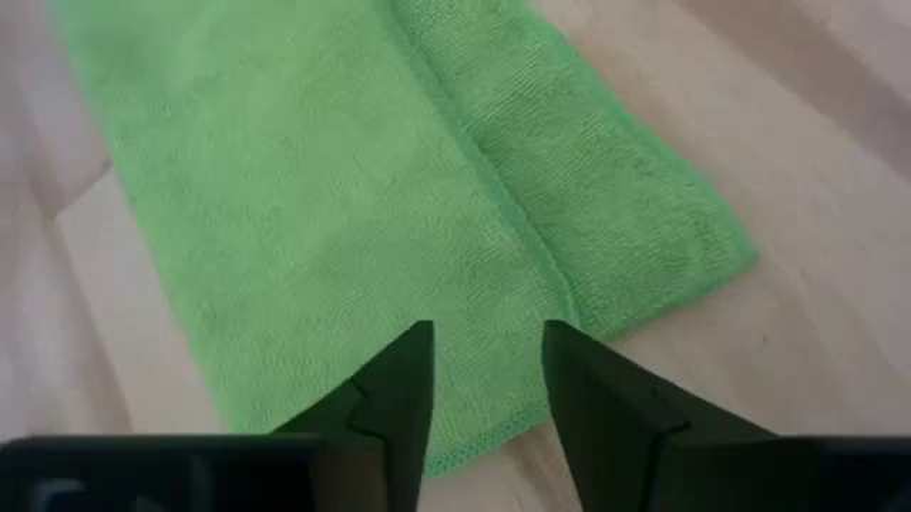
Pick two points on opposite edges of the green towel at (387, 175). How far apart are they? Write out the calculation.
Real size ≈ 18.0 cm
Edges: (161, 274), (600, 84)
Size in the image = √((600 - 161)² + (274 - 84)²) = 478 px
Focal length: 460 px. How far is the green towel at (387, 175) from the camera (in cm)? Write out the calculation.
Distance from the camera = focal length · real size / size in the image = 460 · 18.0 / 478 = 17.3 cm
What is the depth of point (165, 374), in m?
0.176
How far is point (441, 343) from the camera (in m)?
0.146
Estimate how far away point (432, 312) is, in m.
0.150
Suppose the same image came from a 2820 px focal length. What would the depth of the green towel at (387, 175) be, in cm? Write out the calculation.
Distance from the camera = focal length · real size / size in the image = 2820 · 18.0 / 478 = 106.2 cm
